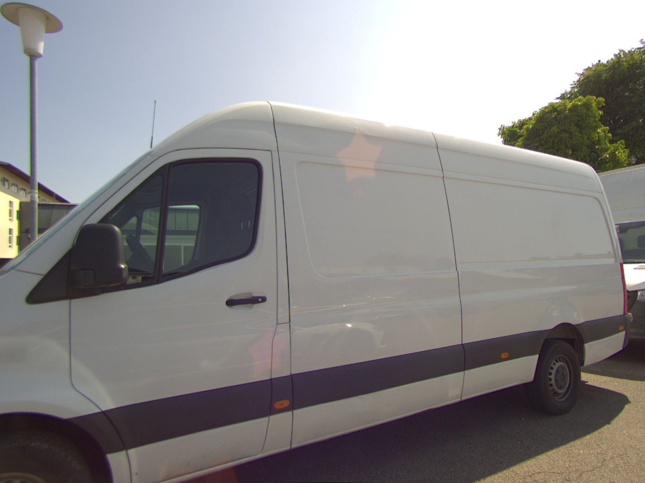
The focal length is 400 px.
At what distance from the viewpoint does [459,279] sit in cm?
326

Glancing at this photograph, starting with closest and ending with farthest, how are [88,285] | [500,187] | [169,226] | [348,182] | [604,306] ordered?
1. [88,285]
2. [169,226]
3. [348,182]
4. [500,187]
5. [604,306]

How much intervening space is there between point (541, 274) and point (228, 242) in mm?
3034

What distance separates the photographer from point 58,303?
1.90m

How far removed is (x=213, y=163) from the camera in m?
2.40

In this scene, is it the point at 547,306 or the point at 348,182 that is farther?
the point at 547,306

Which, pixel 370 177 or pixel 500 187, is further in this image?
pixel 500 187

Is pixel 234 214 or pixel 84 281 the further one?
pixel 234 214

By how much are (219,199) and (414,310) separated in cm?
161

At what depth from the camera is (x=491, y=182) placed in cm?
370

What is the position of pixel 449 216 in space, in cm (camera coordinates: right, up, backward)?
(107, 20, -333)

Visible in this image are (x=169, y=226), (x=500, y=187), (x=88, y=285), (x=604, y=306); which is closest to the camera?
(x=88, y=285)

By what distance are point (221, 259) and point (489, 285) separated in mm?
2304

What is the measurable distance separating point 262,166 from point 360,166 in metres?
0.78

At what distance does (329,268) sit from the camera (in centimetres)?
267

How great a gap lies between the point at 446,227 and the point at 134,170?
2.36 meters

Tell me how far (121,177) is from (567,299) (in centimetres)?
411

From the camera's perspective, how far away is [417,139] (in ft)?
11.0

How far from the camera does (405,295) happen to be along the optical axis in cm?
294

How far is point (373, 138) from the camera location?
313cm

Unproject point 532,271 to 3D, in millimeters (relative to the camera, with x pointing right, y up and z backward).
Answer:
(2042, -275, -3818)

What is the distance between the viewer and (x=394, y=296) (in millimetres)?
2899

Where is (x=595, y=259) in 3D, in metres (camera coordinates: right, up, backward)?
(3.08, -0.19, -4.42)
